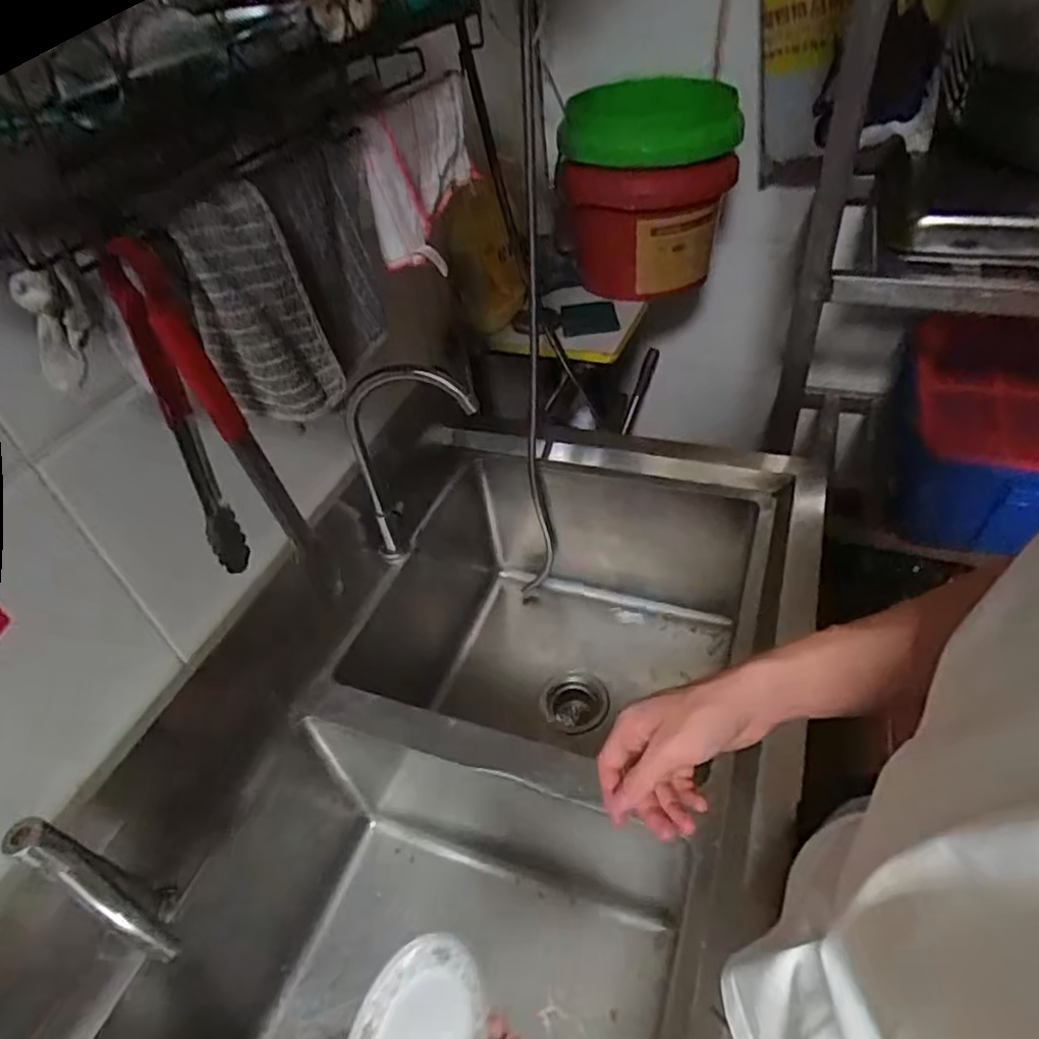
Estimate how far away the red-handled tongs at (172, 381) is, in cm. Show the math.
Edges: (125, 236), (308, 560)
Real size: about 26.2 cm
Apparent size = sqrt((308 - 125)^2 + (560 - 236)^2) = 372 px
Focal length: about 660 px
Depth = focal length * real size / apparent size = 660 * 26.2 / 372 = 46.5 cm
